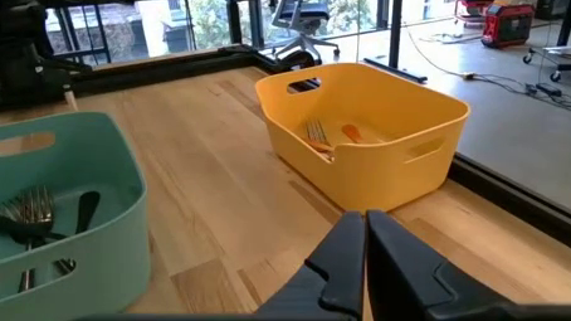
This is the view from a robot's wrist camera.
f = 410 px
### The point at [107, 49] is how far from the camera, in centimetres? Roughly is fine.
Approx. 347 centimetres.

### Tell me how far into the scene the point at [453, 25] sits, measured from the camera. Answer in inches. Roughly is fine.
Approx. 181 inches.

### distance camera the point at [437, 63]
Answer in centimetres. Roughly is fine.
Approx. 363 centimetres.

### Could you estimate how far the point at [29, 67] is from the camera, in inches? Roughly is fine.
Approx. 25 inches.

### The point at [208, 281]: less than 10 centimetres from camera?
No.

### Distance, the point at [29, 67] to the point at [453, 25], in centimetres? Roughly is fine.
Approx. 483 centimetres.

